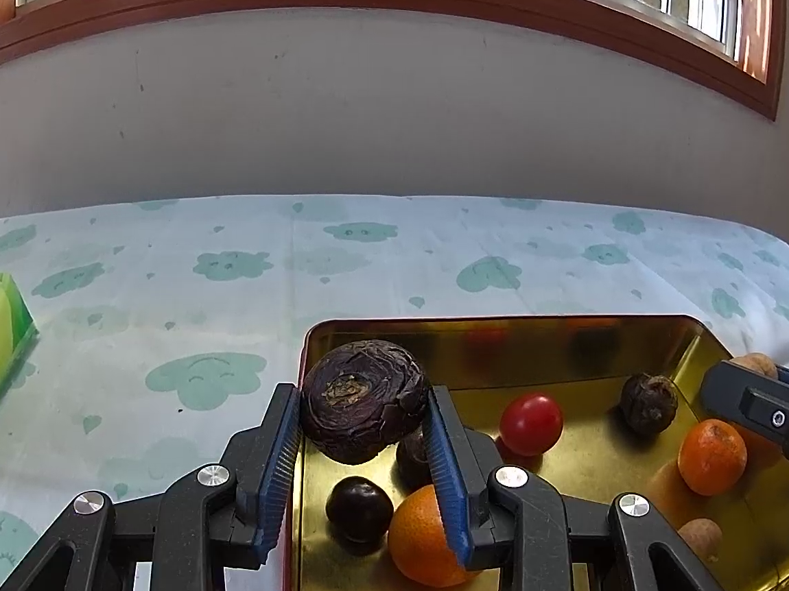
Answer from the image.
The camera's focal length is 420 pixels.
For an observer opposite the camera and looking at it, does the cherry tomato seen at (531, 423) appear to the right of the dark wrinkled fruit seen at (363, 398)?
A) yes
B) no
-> B) no
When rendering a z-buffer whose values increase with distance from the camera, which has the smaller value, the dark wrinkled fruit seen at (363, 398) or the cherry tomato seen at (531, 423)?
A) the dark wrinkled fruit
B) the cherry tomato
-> A) the dark wrinkled fruit
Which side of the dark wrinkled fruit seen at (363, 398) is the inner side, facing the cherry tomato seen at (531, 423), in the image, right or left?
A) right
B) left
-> A) right
